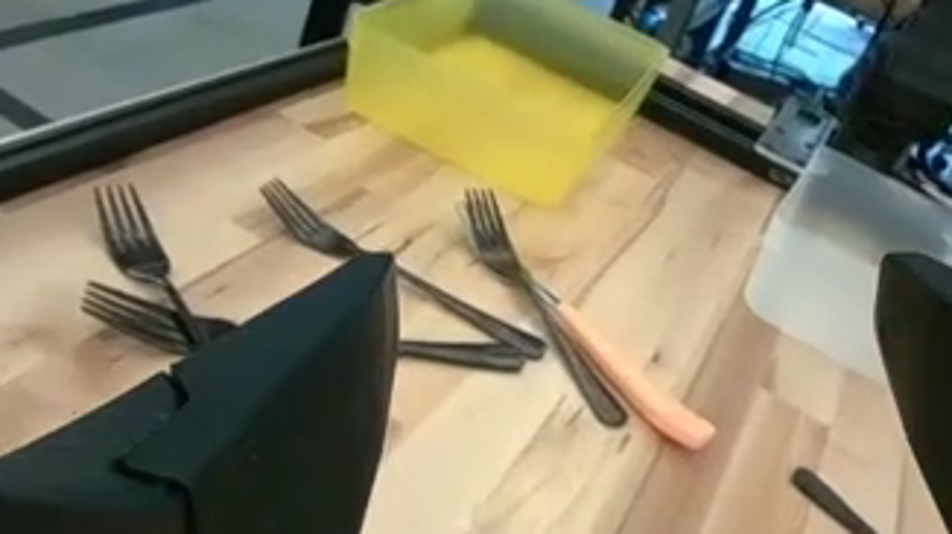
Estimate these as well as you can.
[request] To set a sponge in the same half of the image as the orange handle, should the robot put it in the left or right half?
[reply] right
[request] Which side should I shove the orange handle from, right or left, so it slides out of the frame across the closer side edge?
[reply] left
